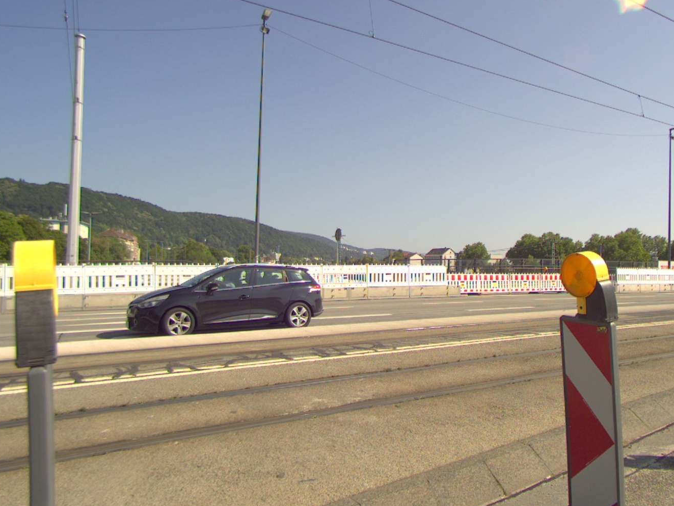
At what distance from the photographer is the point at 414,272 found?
75.9ft

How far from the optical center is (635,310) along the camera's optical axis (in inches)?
508

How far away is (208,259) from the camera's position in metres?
19.1

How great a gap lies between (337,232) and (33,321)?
14202 millimetres

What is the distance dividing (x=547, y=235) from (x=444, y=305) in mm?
55231

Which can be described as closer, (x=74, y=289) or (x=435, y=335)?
(x=435, y=335)

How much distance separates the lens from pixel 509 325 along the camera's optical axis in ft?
33.1

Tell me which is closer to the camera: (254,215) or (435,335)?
(435,335)

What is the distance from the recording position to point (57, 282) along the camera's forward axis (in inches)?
672

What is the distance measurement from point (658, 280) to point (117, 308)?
31.9m

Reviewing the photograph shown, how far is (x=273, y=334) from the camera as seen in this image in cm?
873

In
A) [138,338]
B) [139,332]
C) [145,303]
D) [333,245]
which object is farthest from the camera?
[333,245]

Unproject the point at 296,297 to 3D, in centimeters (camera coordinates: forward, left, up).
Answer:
(1166, 92, -98)

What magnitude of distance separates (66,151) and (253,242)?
7.88 m

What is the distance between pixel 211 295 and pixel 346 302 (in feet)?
25.8

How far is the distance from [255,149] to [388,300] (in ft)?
31.0

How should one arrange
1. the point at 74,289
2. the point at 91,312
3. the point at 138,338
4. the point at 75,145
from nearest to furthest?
1. the point at 138,338
2. the point at 91,312
3. the point at 74,289
4. the point at 75,145

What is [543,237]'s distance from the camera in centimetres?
6554

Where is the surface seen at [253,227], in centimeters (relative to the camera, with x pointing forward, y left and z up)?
(2297, 374, 112)

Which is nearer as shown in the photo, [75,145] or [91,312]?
[91,312]

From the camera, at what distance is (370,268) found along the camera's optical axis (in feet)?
72.6

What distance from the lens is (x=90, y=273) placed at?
17.5 metres

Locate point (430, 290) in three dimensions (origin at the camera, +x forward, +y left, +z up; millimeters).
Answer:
(23308, -4385, -1699)
